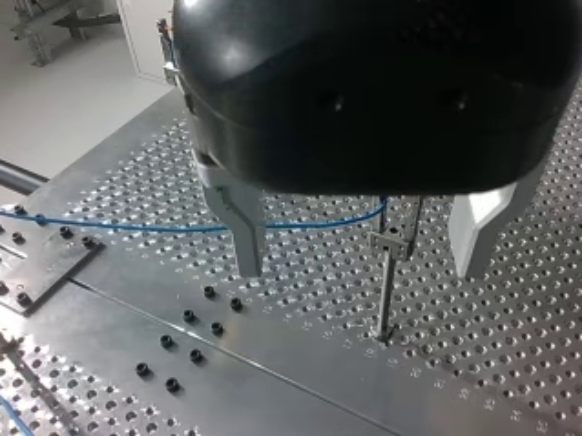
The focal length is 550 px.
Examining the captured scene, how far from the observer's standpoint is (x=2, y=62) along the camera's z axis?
2345mm

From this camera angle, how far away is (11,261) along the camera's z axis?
0.557 m

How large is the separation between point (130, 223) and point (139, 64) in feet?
5.642

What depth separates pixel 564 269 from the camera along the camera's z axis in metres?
0.522

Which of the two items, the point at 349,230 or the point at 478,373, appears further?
the point at 349,230

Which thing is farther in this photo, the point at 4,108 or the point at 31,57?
the point at 31,57

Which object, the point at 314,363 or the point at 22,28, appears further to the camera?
the point at 22,28

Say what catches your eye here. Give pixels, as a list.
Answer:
- cable [135, 225]

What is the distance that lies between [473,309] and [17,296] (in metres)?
0.417

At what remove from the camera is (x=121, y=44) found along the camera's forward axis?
2.411 meters

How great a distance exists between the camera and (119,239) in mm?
575

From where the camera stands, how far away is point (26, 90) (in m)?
2.178

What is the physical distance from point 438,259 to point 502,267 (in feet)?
0.200

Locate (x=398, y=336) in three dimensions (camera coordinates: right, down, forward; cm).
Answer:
(9.4, 10.3, 47.7)

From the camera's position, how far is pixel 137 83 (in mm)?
2174

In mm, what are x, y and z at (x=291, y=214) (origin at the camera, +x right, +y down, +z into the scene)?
(0, -4, 593)

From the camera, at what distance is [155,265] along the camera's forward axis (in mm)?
547

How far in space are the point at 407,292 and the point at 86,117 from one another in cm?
178.1
